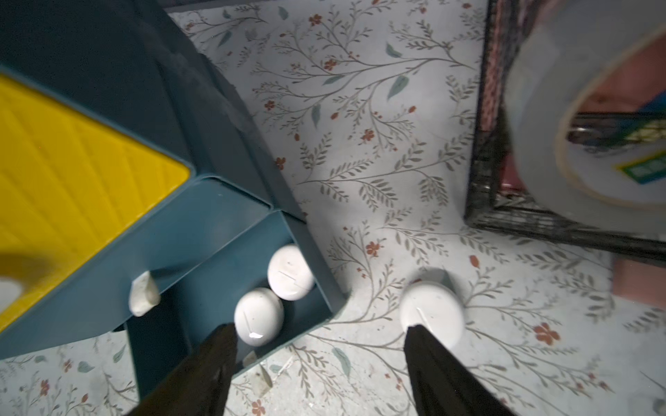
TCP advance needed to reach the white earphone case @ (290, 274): 0.10 m
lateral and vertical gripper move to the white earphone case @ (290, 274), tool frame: 0.03 m left, 0.06 m down
